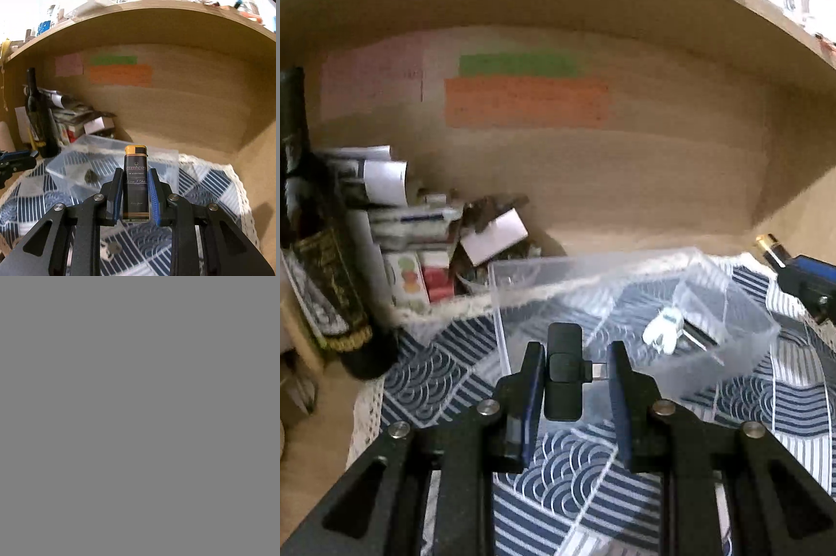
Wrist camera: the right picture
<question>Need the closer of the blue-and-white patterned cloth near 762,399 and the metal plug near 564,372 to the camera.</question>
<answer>It's the metal plug.</answer>
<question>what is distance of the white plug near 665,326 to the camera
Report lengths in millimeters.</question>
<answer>Around 284 mm.</answer>
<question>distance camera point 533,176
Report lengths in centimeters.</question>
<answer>About 36.5 cm.</answer>
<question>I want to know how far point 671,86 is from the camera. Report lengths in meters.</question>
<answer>The camera is 0.320 m from point 671,86.</answer>
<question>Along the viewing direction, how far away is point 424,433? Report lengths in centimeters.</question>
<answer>6.8 cm from the camera.</answer>
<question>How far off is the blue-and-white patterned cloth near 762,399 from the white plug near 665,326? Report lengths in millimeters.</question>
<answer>It's about 140 mm.</answer>
